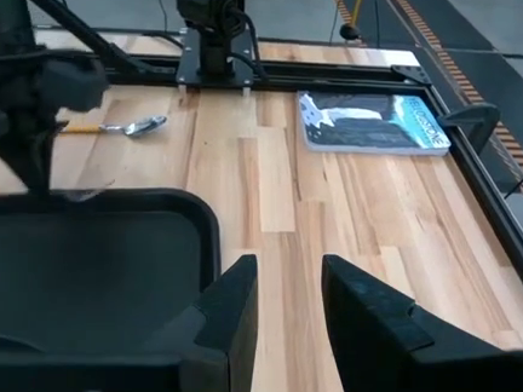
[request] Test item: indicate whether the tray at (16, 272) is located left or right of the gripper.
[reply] left
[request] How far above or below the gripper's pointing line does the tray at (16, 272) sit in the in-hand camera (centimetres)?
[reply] down: 15.0 centimeters
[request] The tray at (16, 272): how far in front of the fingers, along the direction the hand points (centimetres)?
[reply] approx. 24.8 centimeters
